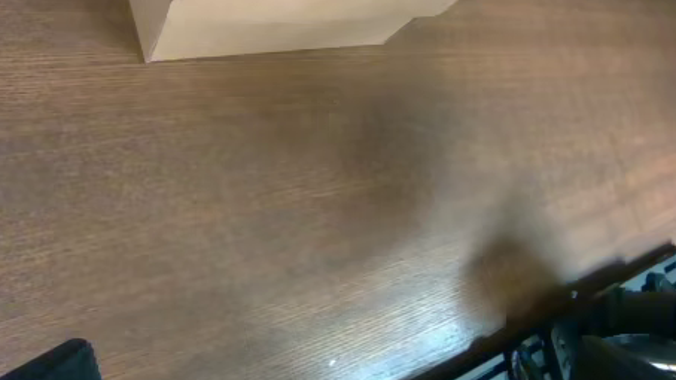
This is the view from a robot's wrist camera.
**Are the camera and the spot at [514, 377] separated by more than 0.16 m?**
Yes

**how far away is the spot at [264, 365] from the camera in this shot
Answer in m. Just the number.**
0.302

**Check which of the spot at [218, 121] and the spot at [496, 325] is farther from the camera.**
spot at [496, 325]

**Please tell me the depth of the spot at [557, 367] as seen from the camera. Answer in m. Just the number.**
0.396

